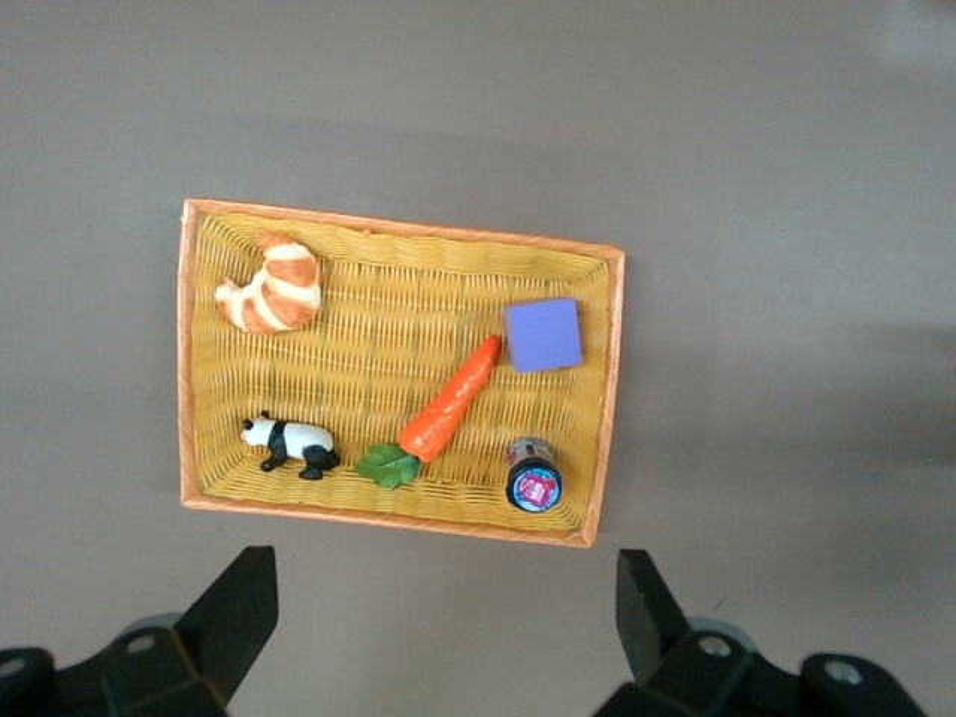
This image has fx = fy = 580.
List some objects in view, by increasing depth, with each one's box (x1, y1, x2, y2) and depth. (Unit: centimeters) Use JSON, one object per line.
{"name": "purple block", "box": [505, 297, 583, 373], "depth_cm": 52.0}
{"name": "croissant", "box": [215, 232, 321, 335], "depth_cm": 52.3}
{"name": "orange carrot", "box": [399, 335, 500, 462], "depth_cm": 55.3}
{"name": "panda figurine", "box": [240, 411, 339, 479], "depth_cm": 56.2}
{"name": "yellow wicker basket", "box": [178, 199, 624, 547], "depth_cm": 57.7}

